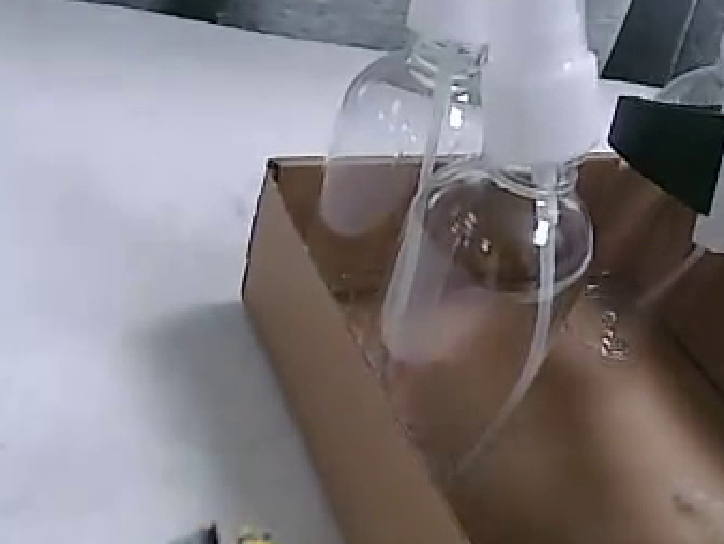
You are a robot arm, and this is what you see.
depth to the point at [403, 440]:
0.215 m
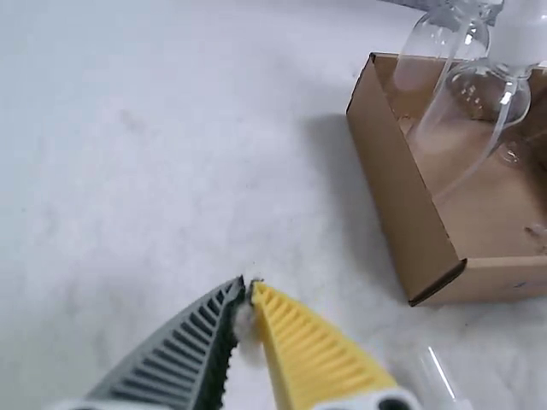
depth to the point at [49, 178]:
0.220 m
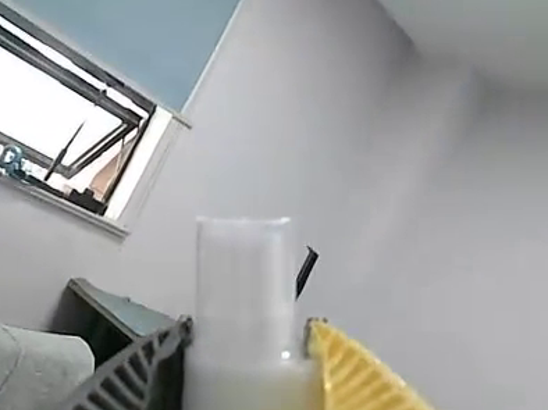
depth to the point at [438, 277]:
2.608 m
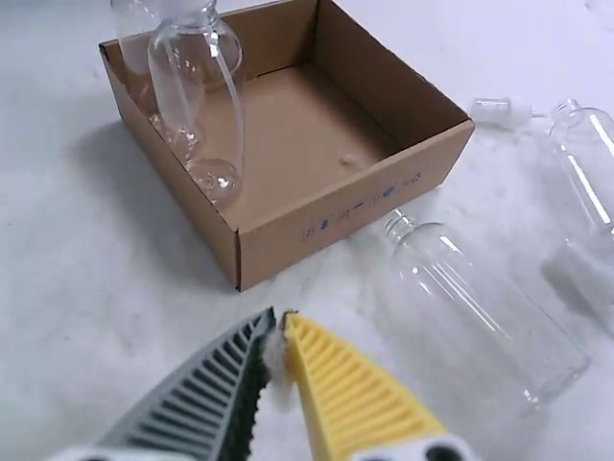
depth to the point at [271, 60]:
0.328 m
